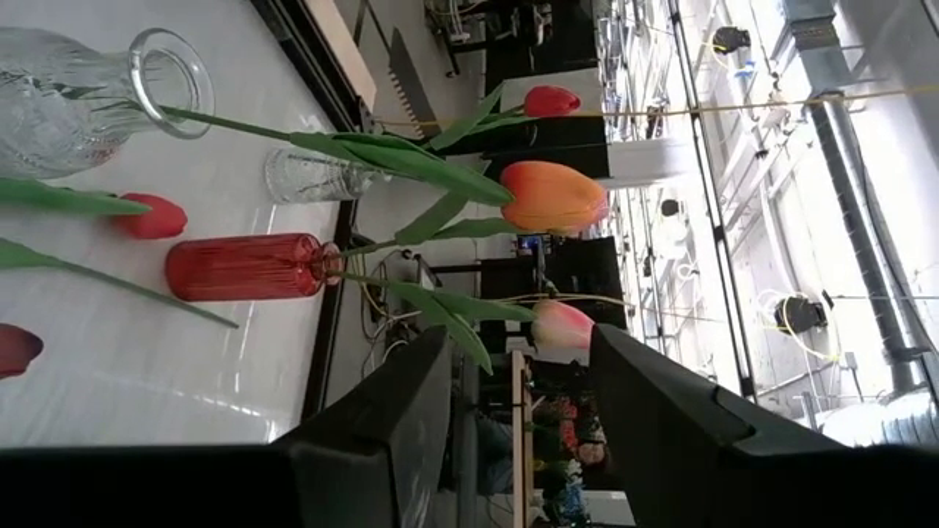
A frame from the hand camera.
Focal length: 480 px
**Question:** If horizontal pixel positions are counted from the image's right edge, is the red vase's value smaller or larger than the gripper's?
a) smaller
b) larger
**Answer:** b

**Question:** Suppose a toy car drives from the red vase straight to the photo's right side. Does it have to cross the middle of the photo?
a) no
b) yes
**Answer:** b

